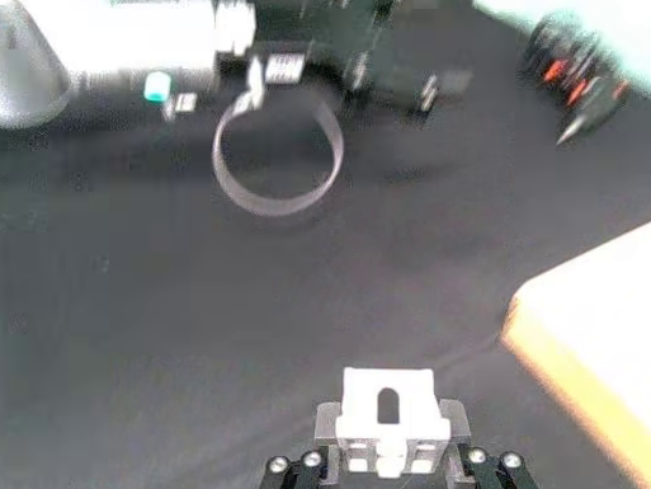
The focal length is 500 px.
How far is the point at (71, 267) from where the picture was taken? The point at (71, 267) sits about 13.2 in away.
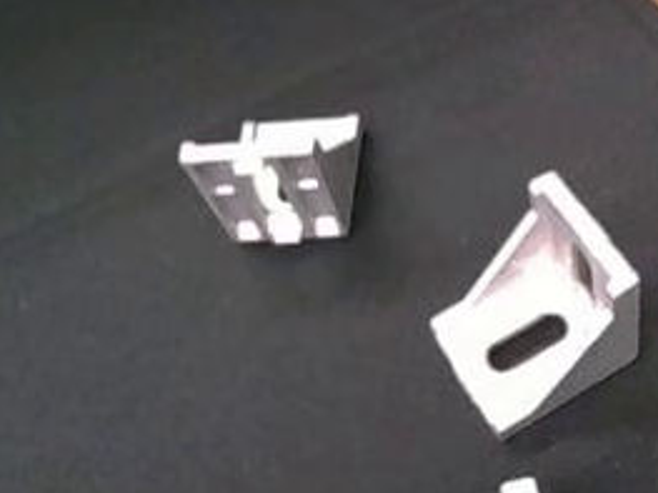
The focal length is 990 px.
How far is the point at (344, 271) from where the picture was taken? The point at (344, 271) sits about 10.7 in away.
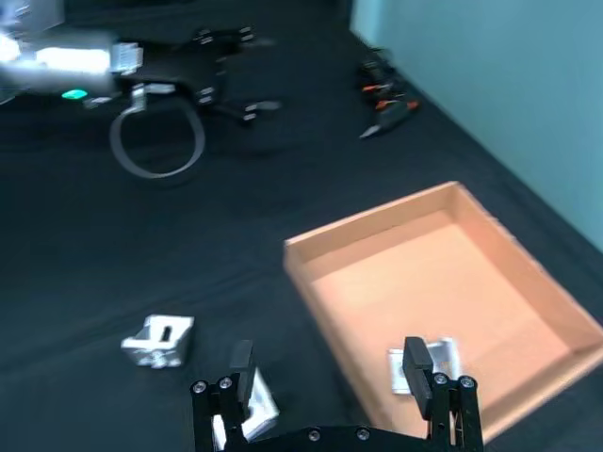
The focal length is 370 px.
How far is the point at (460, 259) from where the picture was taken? The point at (460, 259) sits about 15.0 in away.
